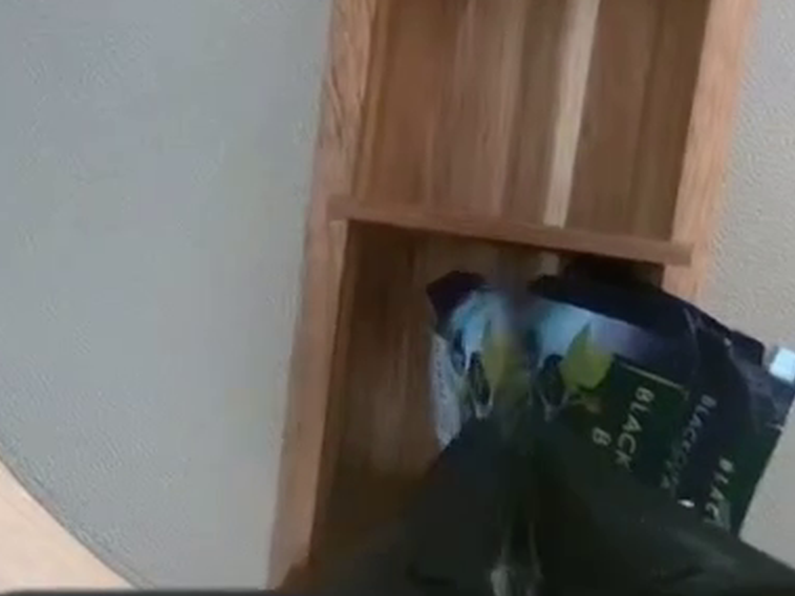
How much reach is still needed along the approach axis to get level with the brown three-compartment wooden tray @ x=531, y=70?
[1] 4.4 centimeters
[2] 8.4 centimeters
[2] 8.4 centimeters
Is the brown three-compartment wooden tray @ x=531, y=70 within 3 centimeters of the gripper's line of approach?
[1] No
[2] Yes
[1] No
